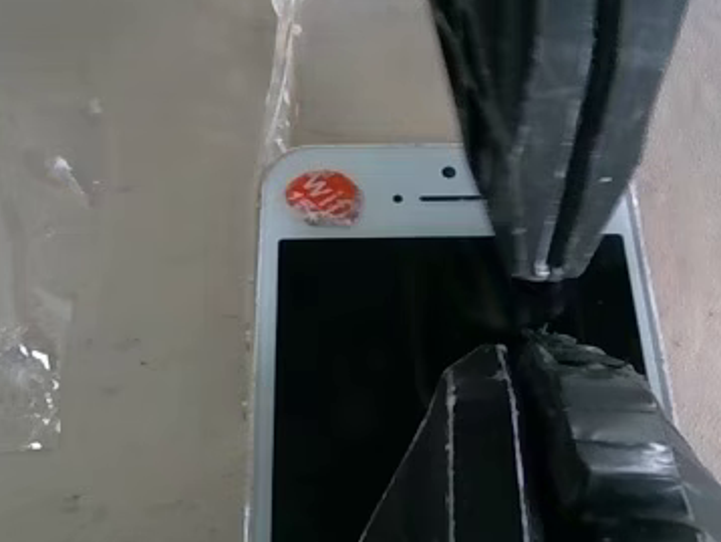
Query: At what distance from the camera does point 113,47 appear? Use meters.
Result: ~0.140 meters.
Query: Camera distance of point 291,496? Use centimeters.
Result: ~10.4 centimeters.
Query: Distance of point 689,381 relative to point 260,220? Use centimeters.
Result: ~7.0 centimeters.
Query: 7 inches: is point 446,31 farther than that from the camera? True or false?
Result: False.
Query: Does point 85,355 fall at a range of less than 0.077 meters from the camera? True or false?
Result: False.
